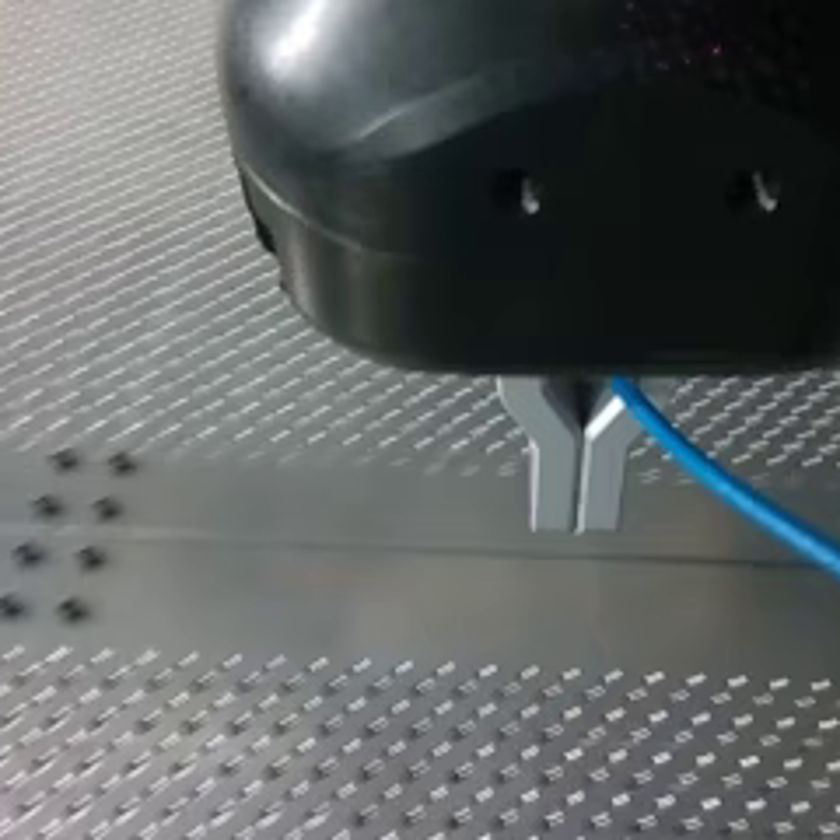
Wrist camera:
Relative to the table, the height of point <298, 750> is 0.00 metres.
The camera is 0.45 metres above the table.
